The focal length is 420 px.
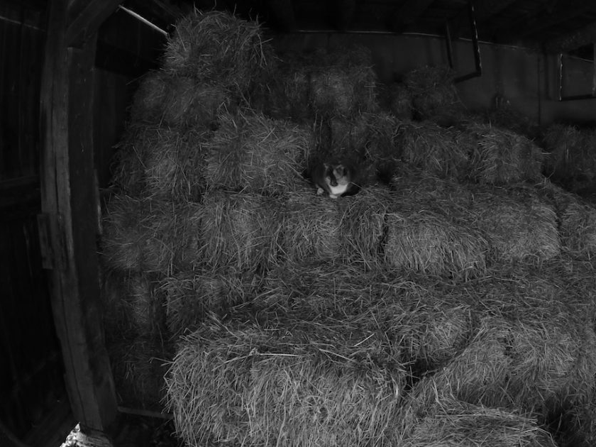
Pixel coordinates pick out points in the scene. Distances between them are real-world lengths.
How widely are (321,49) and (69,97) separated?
10.7ft

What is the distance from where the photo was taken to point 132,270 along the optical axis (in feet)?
11.2

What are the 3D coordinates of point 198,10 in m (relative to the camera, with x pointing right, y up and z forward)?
(-0.89, 1.91, 3.78)

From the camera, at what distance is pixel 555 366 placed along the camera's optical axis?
2.92m

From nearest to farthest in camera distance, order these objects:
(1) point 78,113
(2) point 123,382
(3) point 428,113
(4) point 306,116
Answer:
(1) point 78,113, (2) point 123,382, (4) point 306,116, (3) point 428,113

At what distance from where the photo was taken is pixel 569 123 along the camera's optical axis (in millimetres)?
7122

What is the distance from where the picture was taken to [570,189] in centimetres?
495

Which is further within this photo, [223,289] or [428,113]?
[428,113]

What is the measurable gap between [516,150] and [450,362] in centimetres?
253

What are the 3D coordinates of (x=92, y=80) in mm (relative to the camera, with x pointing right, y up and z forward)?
(-1414, 984, 2910)

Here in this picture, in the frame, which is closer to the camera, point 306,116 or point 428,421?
point 428,421

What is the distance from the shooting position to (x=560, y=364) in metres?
2.91

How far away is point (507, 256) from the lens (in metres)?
3.35

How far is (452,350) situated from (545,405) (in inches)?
39.7

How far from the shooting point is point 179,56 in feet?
11.9

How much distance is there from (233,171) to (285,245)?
705mm

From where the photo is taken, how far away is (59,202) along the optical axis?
2753 mm

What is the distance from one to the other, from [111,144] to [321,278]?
2190 mm

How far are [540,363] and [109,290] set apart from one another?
3.26m

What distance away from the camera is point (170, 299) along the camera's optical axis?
3266 mm

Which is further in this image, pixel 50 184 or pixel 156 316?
pixel 156 316

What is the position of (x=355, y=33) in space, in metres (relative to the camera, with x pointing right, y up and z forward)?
(0.90, 2.96, 6.56)

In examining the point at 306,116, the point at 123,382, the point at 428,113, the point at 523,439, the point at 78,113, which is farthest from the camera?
the point at 428,113
